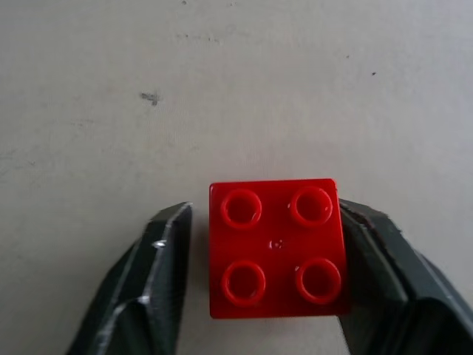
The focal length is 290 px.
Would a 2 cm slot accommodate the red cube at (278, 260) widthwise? No.
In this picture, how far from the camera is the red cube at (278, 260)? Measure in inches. 2.9 in.
